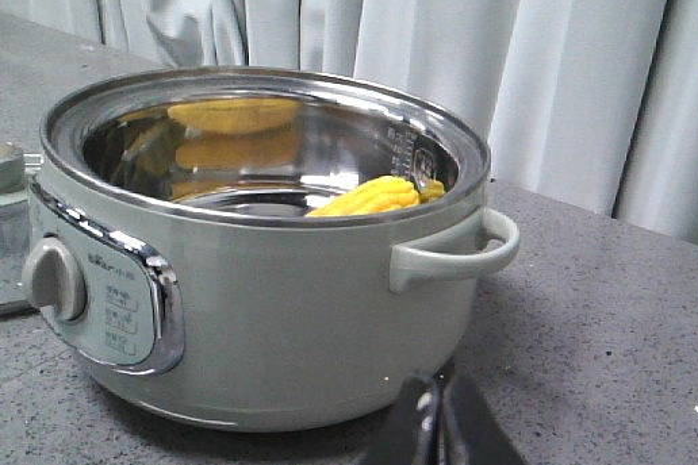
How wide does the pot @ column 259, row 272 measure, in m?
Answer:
0.225 m
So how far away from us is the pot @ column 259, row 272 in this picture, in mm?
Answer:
285 mm
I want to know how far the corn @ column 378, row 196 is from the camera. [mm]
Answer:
413 mm
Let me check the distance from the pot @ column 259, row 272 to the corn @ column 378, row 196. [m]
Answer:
0.140 m
